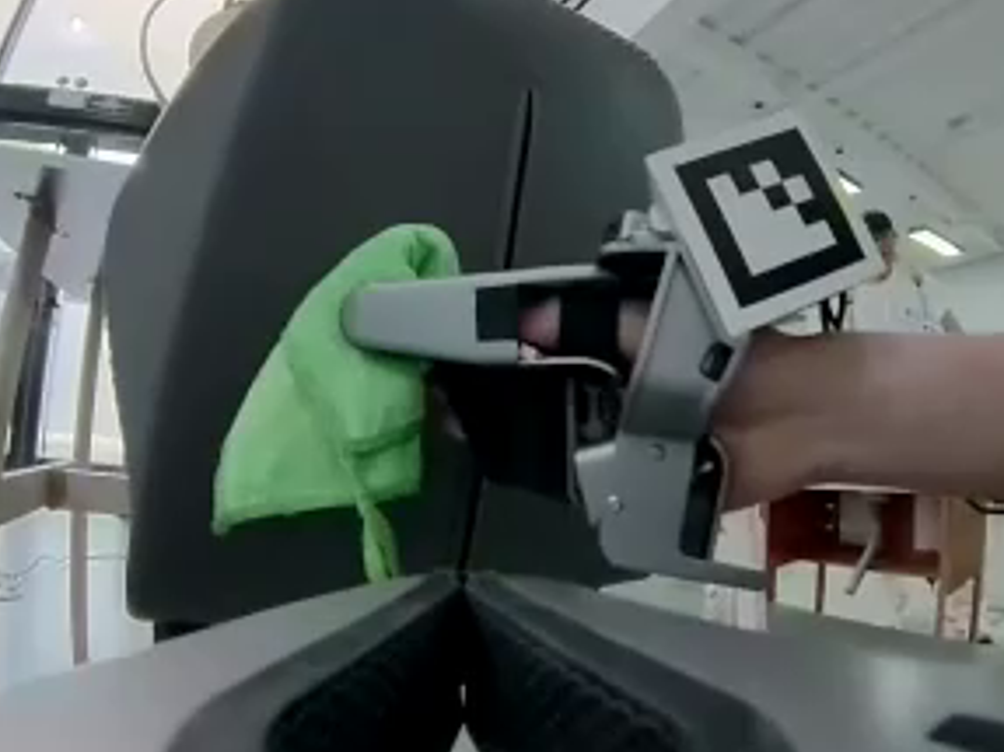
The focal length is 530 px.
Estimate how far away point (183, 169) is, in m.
0.257
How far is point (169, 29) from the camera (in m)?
3.730
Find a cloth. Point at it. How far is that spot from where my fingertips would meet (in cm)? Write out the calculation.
Where the fingertips would meet: pixel (475, 563), depth: about 11.0 cm
Cloth: pixel (334, 407), depth: about 19.6 cm
Ahead = object depth - fingertip depth = 19.6 - 11.0 = 8.6 cm
Right of the fingertips: about -4.8 cm
Down from the fingertips: about -2.0 cm
Total distance = sqrt(ahead^2 + right^2 + down^2) = sqrt(8.6^2 + (-4.8)^2 + (-2.0)^2) = 10.0 cm
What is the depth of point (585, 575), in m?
0.326
